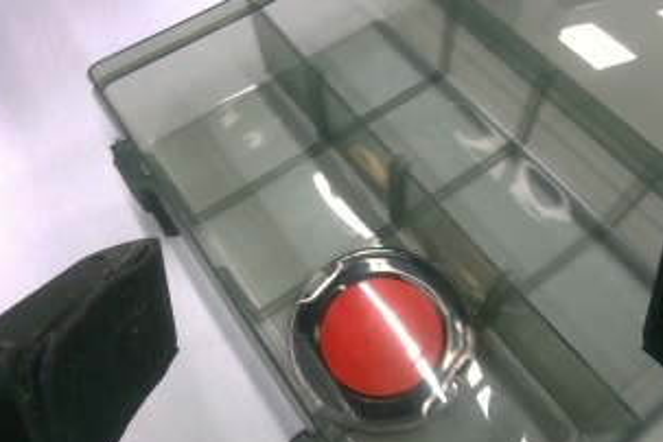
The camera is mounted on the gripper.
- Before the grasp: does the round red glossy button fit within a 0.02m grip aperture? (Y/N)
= N
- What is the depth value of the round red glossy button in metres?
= 0.158
